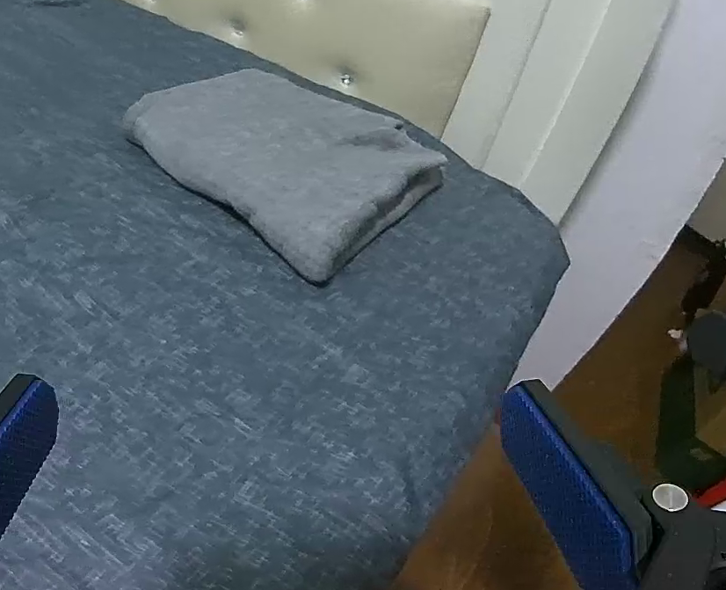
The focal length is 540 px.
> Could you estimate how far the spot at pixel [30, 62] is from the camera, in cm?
63.0
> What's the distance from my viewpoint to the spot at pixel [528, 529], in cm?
104.7
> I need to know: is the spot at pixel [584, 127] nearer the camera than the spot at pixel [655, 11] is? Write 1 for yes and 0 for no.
0
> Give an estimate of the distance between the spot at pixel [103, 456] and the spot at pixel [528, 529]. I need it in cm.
97.2
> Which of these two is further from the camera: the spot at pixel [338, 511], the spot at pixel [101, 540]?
spot at pixel [338, 511]
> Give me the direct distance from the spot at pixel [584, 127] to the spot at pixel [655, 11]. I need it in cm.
17.2
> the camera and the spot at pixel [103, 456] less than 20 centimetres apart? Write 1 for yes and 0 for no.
0
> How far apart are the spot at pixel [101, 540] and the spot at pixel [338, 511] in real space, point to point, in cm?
15.7
